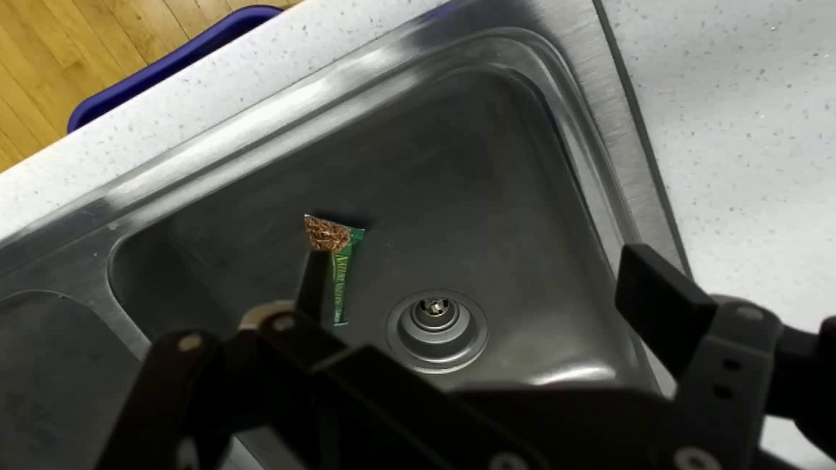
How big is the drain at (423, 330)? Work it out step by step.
True span: about 11.2 cm
Opposite edges: (386, 330), (487, 330)
Span in pixels = 487 - 386 = 101 px
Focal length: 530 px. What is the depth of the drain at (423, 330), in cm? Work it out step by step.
Distance = focal length * true span / span in pixels = 530 * 11.2 / 101 = 58.8 cm
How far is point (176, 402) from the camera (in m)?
0.090
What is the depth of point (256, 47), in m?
0.332
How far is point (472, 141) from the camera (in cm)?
48.7
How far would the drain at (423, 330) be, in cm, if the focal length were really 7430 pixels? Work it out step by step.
Distance = focal length * true span / span in pixels = 7430 * 11.2 / 101 = 823.9 cm
